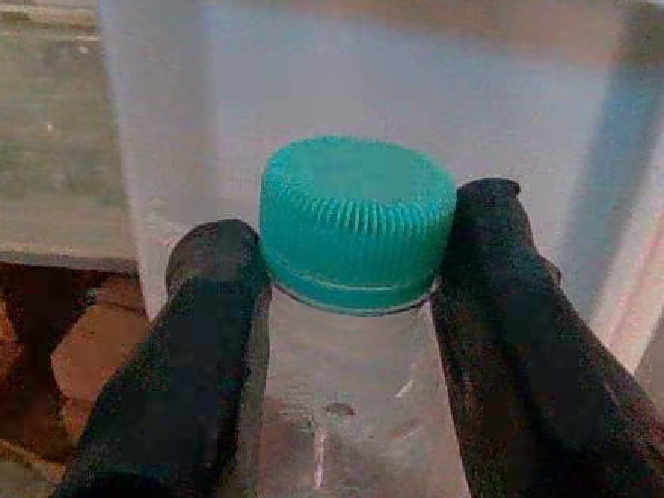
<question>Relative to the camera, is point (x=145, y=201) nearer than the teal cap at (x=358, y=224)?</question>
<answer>Nope.</answer>
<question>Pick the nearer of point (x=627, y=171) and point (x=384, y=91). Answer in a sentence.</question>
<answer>Point (x=627, y=171) sits closer.</answer>
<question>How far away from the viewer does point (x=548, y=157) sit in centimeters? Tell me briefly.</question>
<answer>32.4 centimetres from the camera.</answer>
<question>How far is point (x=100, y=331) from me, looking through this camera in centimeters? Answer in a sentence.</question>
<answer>I'd say 65.1 centimetres.</answer>
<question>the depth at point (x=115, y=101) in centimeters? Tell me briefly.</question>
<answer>Looks like 39.9 centimetres.</answer>
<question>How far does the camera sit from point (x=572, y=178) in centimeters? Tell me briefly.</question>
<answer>Around 32.2 centimetres.</answer>
